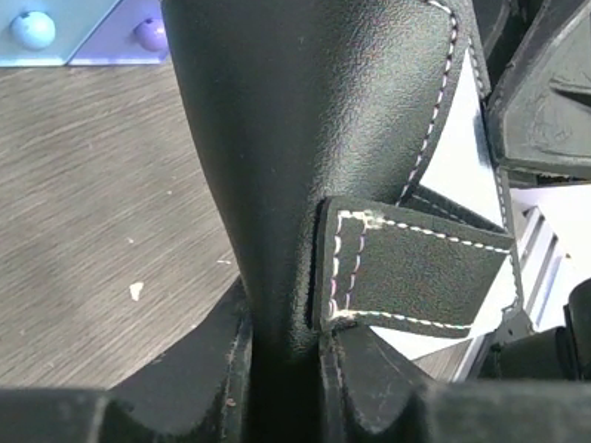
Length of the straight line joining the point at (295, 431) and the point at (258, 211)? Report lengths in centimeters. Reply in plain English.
3.7cm or so.
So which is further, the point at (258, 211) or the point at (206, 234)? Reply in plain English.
The point at (206, 234) is deeper.
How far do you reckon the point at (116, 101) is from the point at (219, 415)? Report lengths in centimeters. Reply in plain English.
Somewhere around 32.5cm.
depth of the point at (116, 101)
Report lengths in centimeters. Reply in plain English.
Maybe 36.8cm.
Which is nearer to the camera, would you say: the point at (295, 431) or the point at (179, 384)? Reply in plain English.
The point at (179, 384) is closest.
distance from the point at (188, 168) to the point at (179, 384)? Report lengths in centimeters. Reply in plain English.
It's about 31.2cm.
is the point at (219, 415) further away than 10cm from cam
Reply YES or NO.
NO
